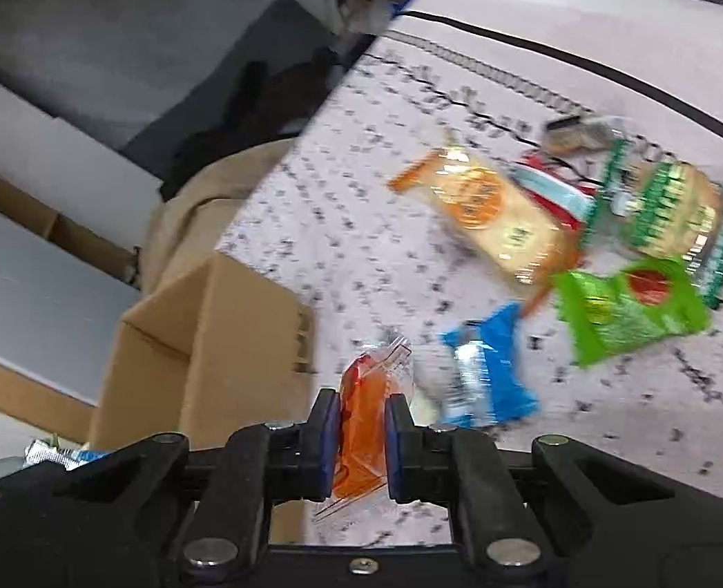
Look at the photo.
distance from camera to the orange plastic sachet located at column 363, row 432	0.131 metres
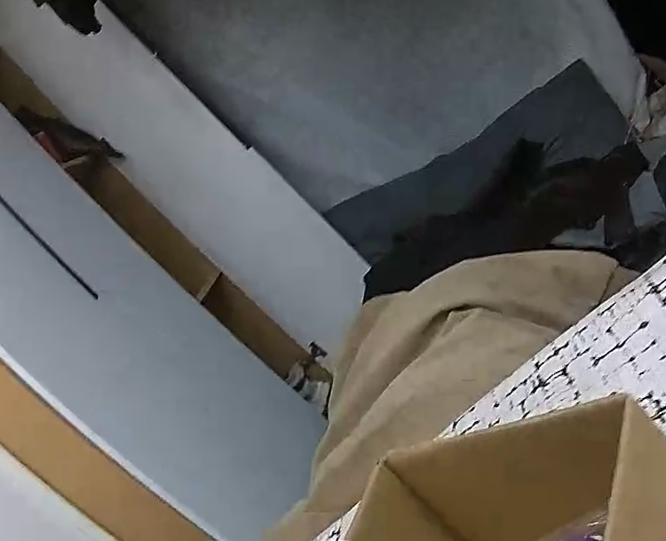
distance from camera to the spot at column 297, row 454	1.445 metres
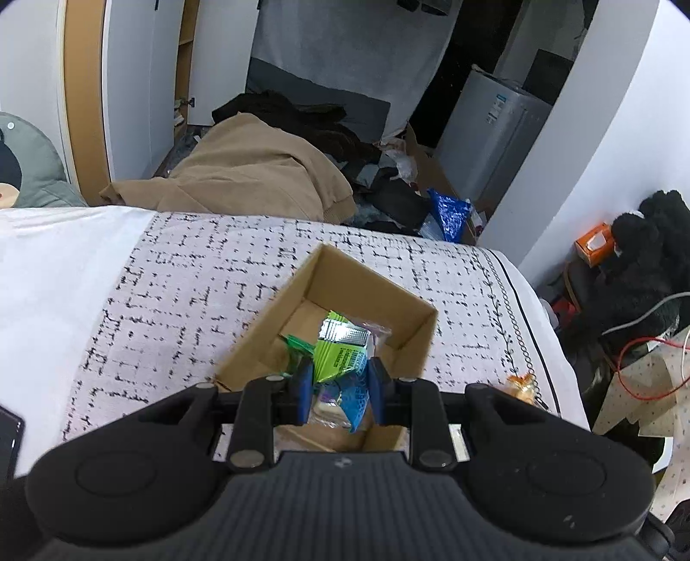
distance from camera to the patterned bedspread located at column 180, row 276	0.389 metres
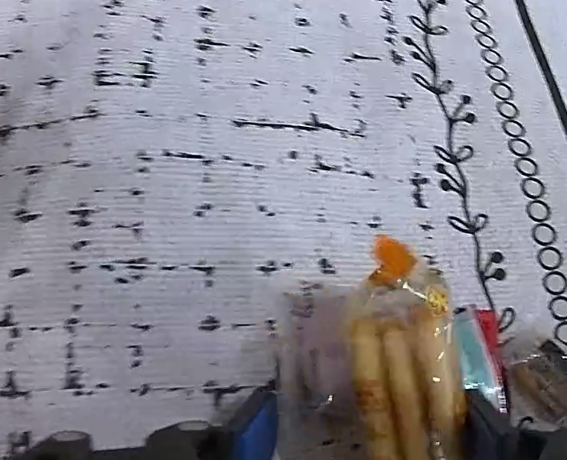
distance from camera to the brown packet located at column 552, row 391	0.173 metres
